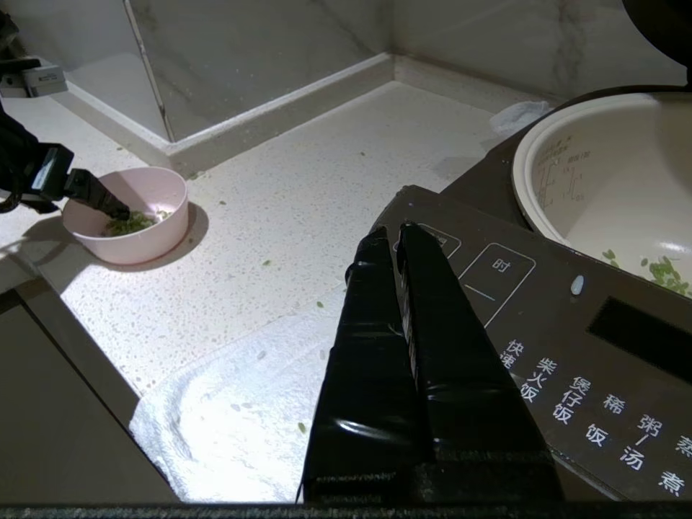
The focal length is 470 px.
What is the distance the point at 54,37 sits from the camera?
0.66 m

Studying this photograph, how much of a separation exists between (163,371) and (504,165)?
0.983 ft

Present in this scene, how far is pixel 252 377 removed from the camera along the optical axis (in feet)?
1.17

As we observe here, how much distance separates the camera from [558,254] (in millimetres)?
162

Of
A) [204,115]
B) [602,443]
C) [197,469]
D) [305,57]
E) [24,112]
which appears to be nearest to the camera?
[602,443]

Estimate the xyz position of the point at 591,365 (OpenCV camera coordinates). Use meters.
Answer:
(0.073, 0.031, 0.133)

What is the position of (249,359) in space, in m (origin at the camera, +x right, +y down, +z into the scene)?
(-0.077, 0.080, 0.370)

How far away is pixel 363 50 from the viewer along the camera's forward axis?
71.6 cm

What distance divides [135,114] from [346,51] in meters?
0.31

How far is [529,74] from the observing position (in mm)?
618

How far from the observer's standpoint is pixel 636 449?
0.12 metres

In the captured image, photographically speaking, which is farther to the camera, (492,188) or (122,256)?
(122,256)

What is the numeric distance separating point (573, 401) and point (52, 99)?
89.0cm

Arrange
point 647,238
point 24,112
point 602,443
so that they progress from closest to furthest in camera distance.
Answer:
1. point 602,443
2. point 647,238
3. point 24,112

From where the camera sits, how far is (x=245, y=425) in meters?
0.33

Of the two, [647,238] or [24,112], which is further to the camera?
[24,112]

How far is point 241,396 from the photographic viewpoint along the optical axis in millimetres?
346

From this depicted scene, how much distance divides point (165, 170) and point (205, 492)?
1.156 ft

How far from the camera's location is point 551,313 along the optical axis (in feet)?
0.48

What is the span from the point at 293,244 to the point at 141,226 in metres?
0.17

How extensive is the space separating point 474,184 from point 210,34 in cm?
40.8

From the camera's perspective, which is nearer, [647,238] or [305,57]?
[647,238]

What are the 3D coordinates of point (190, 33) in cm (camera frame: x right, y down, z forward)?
(-17.0, -24.8, 51.4)
